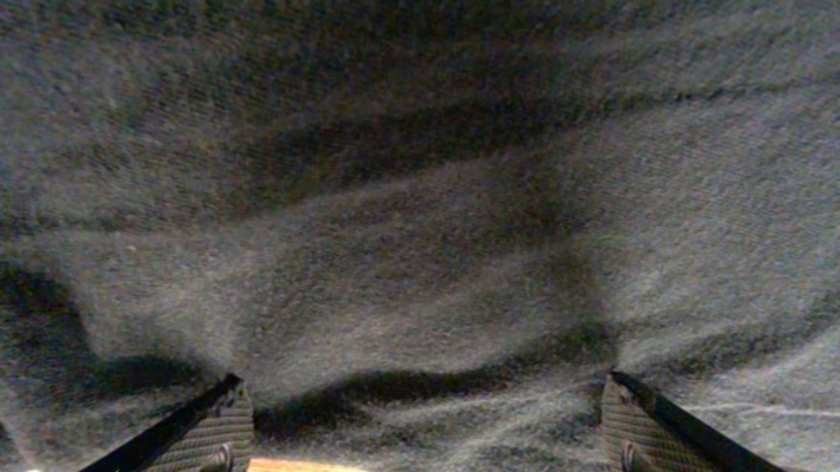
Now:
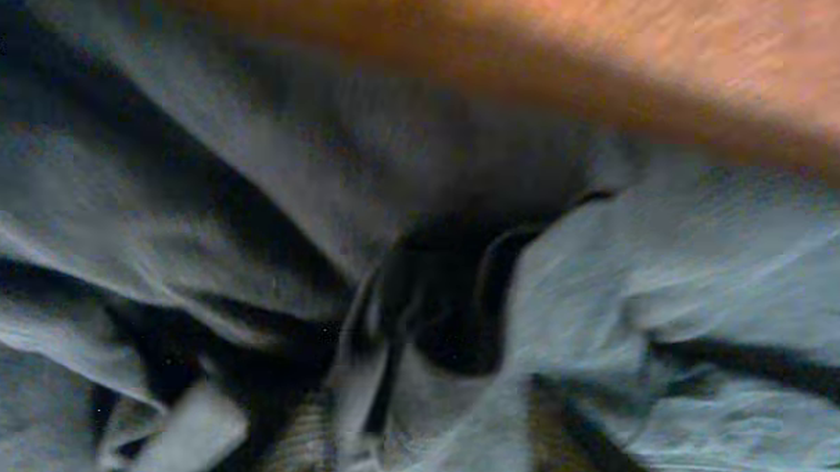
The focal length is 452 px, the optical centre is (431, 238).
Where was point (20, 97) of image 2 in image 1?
out of view
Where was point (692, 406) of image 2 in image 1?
out of view
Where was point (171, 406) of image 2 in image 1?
out of view
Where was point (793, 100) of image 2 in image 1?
out of view
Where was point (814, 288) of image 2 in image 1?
out of view
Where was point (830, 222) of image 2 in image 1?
out of view
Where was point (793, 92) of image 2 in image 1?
out of view
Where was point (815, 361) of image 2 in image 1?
out of view
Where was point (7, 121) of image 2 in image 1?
out of view
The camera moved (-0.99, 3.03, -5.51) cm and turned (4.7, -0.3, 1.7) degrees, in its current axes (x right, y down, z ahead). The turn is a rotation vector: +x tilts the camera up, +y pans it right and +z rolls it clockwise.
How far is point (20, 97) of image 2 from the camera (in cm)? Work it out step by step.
Match in image 1: out of view, so can't triangulate
Depth by eye ≈ 8.1 cm
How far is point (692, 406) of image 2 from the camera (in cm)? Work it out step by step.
Match in image 1: out of view, so can't triangulate
Depth by eye ≈ 17.5 cm
